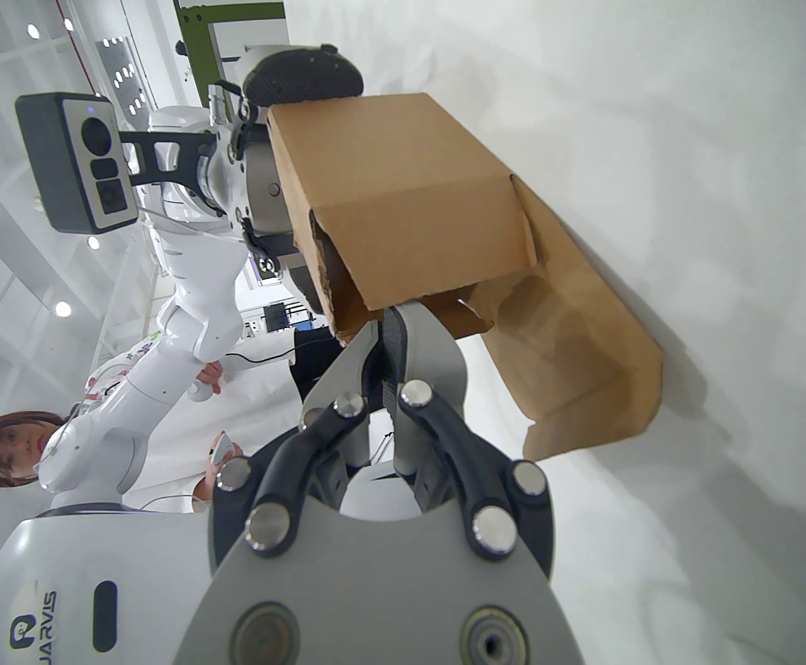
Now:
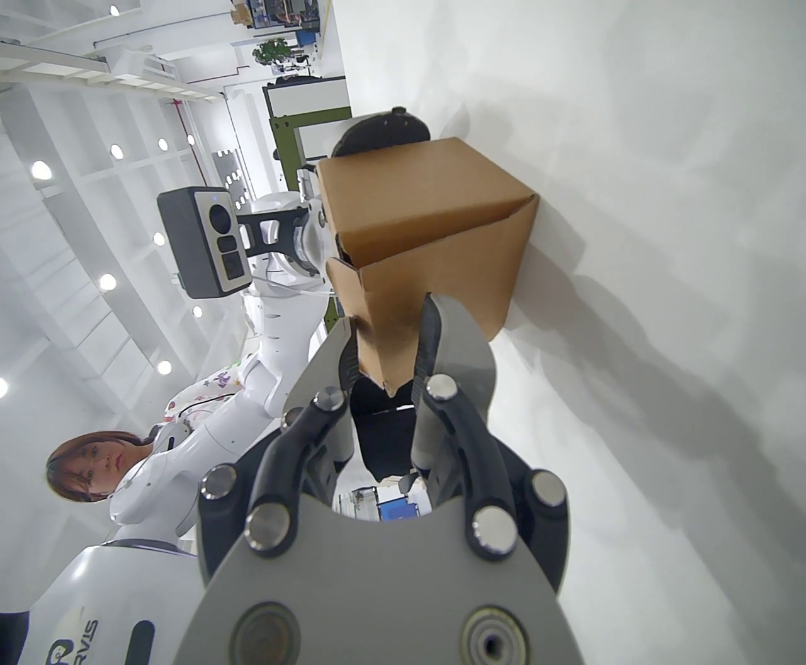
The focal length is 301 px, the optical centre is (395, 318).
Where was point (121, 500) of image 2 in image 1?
[49, 469]
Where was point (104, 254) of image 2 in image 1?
out of view
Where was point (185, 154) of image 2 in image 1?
[62, 43]
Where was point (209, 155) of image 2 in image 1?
[92, 44]
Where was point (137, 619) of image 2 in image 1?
[97, 582]
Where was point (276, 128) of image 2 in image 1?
[186, 21]
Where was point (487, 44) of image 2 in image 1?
out of view
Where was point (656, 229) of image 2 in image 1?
[631, 254]
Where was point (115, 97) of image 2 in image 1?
out of view
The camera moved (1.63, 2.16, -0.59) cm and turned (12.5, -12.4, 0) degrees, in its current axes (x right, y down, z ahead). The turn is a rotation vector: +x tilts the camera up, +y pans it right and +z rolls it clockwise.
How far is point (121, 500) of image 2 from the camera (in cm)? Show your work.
In image 1: (49, 469)
Lens distortion: too large to triangulate
Estimated depth ≈ 44.6 cm
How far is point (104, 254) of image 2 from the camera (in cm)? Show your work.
In image 1: out of view, so can't triangulate
Estimated depth ≈ 424.7 cm
